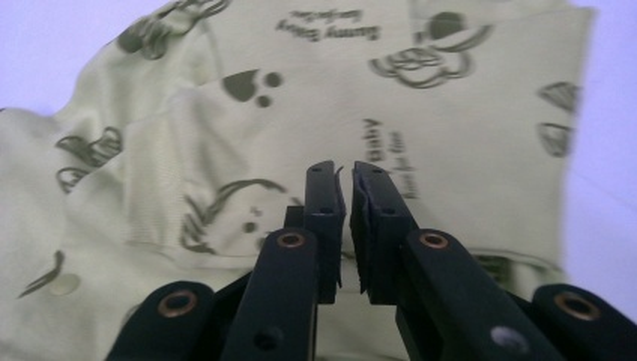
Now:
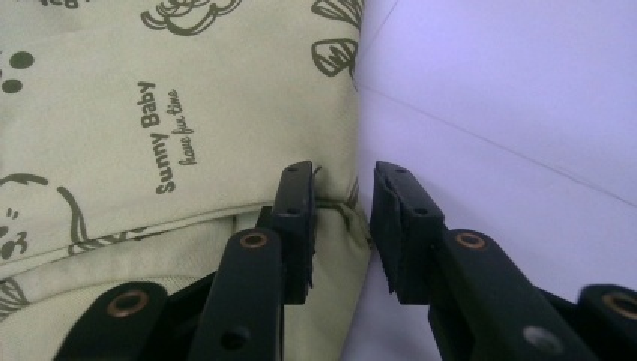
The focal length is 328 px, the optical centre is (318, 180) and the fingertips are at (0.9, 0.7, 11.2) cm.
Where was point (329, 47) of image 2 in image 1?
[552, 130]
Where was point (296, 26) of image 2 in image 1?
[522, 104]
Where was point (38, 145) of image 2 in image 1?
[281, 157]
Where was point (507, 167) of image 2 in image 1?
out of view
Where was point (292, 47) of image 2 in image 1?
[517, 121]
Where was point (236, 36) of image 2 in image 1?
[463, 99]
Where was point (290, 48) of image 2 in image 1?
[515, 122]
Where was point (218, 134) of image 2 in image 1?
[436, 177]
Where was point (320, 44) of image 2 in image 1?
[544, 125]
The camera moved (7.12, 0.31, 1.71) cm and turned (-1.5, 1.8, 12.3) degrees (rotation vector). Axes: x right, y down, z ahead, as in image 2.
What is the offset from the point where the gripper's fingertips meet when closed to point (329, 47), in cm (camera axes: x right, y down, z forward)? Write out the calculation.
Same point in image 1: (552, 130)
Lens distortion: small
Corrected for the turn = (552, 130) rotated by (1.5, -1.8, -12.3) degrees = (522, 75)
Disparity in x = 522 − 329 = 193 px
Pixels from centre = 522 − 318 = 204 px
Depth = (focal length × move right − pixels from centre × move ahead) / disparity = (328 × 7.12 − 204 × 1.71) / 193 = (2335.36 − 348.84) / 193 = 1986.52 / 193 = 10.3 cm
Right of the camera = (x − centre x) × depth / focal length = (329 − 318) × 10.3 / 328 = 0.3 cm
Down from the camera = (y − centre y) × depth / focal length = (47 − 180) × 10.3 / 328 = -4.2 cm
From the fingertips = (right, down, depth) − fingertips = (0.3, -4.2, 10.3) − (0.9, 0.7, 11.2) = (-0.6, -4.9, -0.9) cm
Between the fingers? no
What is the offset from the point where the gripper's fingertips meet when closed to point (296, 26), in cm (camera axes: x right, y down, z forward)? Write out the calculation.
Same point in image 1: (522, 104)
Lens distortion: small
Corrected for the turn = (522, 104) rotated by (1.5, -1.8, -12.3) degrees = (488, 56)
Disparity in x = 488 − 296 = 192 px
Pixels from centre = 488 − 318 = 170 px
Depth = (focal length × move right − pixels from centre × move ahead) / disparity = (328 × 7.12 − 170 × 1.71) / 192 = (2335.36 − 290.7) / 192 = 2044.66 / 192 = 10.6 cm
Right of the camera = (x − centre x) × depth / focal length = (296 − 318) × 10.6 / 328 = -0.7 cm
Down from the camera = (y − centre y) × depth / focal length = (26 − 180) × 10.6 / 328 = -5.0 cm
From the fingertips = (right, down, depth) − fingertips = (-0.7, -5.0, 10.6) − (0.9, 0.7, 11.2) = (-1.6, -5.7, -0.6) cm
Between the fingers? no
